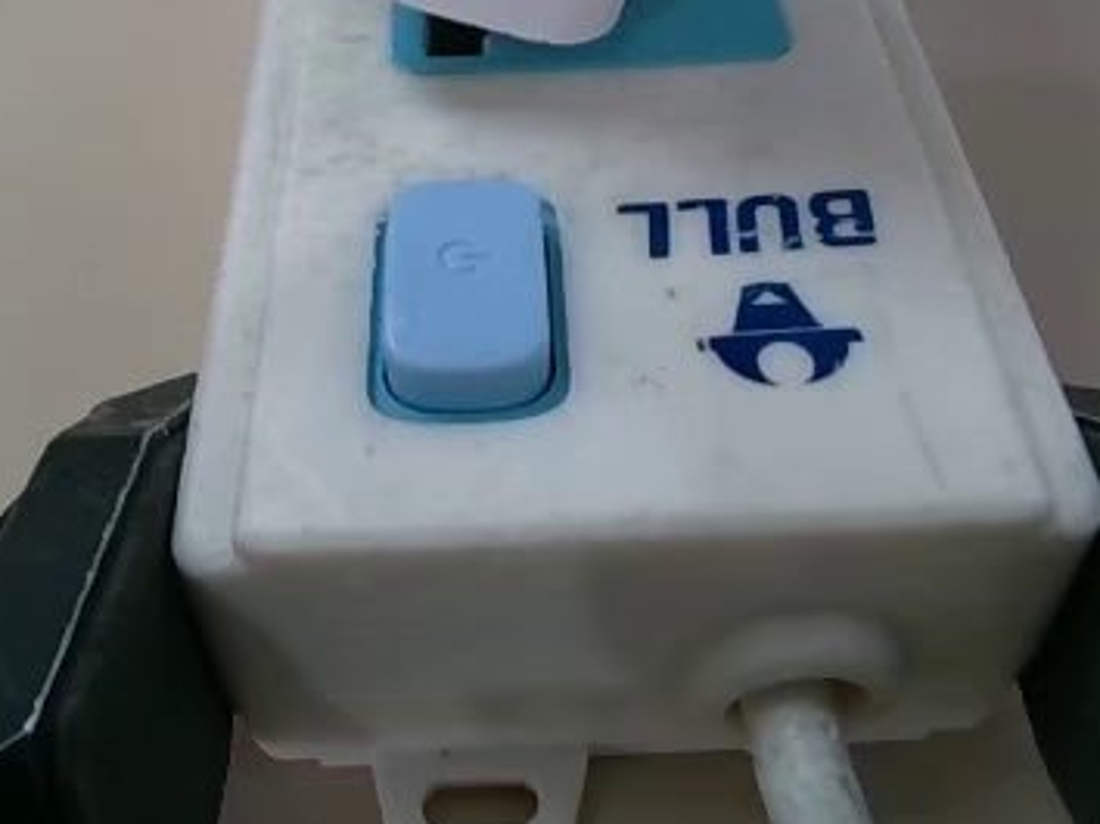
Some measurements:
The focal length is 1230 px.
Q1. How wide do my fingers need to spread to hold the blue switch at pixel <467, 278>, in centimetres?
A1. 1.1 centimetres

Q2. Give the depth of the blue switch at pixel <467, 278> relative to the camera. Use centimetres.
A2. 7.9 centimetres

